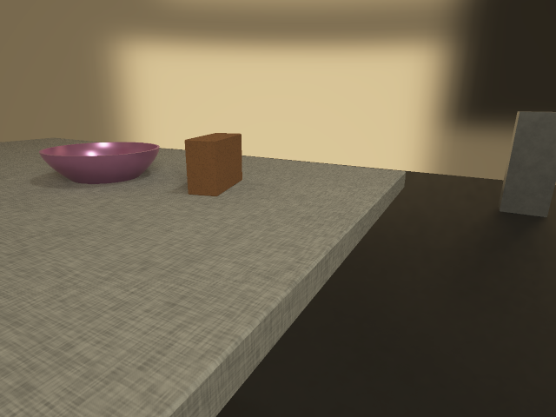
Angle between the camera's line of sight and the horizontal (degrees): 17
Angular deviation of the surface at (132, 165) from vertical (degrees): 36
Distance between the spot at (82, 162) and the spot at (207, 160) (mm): 166
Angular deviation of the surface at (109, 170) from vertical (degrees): 39
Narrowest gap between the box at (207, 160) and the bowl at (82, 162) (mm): 85
